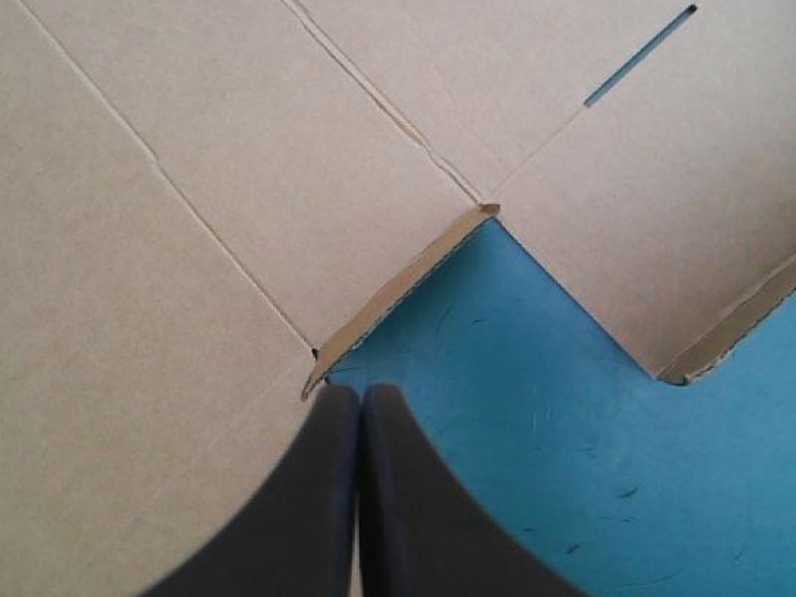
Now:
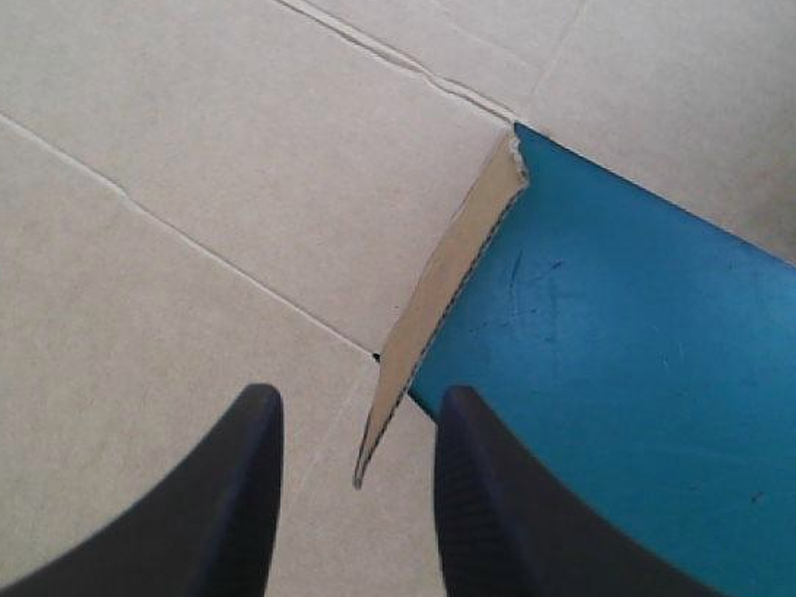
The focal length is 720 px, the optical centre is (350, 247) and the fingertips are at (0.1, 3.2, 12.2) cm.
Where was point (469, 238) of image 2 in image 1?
[421, 269]
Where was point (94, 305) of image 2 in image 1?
[86, 241]
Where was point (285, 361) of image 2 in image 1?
[236, 334]
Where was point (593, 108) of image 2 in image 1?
[538, 212]
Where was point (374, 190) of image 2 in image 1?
[359, 220]
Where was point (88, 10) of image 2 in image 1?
[183, 13]
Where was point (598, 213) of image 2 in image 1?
[518, 290]
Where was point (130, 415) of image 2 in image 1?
[77, 344]
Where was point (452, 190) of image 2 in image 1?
[419, 238]
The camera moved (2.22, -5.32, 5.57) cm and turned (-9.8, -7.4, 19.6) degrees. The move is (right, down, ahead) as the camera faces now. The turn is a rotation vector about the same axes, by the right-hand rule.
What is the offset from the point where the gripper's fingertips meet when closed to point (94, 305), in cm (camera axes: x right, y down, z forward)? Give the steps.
In image 1: (86, 241)
Lens distortion: small
Corrected for the turn = (86, 241) rotated by (9.8, 7.4, -19.6) degrees = (177, 193)
Parallax in y = 193 - 305 = -112 px
Pixels from centre = 193 - 247 = -54 px
Depth = (focal length · move down - pixels from centre · move ahead) / parallax = (720 · (-5.32) - (-54) · 5.57) / (-112) = (-3830.4 - (-300.78)) / (-112) = -3529.62 / (-112) = 31.5 cm
Right of the camera = (x - centre x) · depth / focal length = (94 - 350) · 31.5 / 720 = -11.2 cm
Down from the camera = (y - centre y) · depth / focal length = (305 - 247) · 31.5 / 720 = 2.5 cm
From the fingertips = (right, down, depth) - fingertips = (-11.2, 2.5, 31.5) - (0.1, 3.2, 12.2) = (-11.3, -0.7, 19.3) cm
Between the fingers? no
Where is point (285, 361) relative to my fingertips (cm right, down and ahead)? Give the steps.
In image 1: (236, 334)
Lens distortion: small
Corrected for the turn = (236, 334) rotated by (9.8, 7.4, -19.6) degrees = (343, 229)
Parallax in y = 229 - 361 = -132 px
Pixels from centre = 229 - 247 = -18 px
Depth = (focal length · move down - pixels from centre · move ahead) / parallax = (720 · (-5.32) - (-18) · 5.57) / (-132) = (-3830.4 - (-100.26)) / (-132) = -3730.14 / (-132) = 28.3 cm
Right of the camera = (x - centre x) · depth / focal length = (285 - 350) · 28.3 / 720 = -2.6 cm
Down from the camera = (y - centre y) · depth / focal length = (361 - 247) · 28.3 / 720 = 4.5 cm
From the fingertips = (right, down, depth) - fingertips = (-2.6, 4.5, 28.3) - (0.1, 3.2, 12.2) = (-2.7, 1.3, 16.1) cm
Between the fingers? no
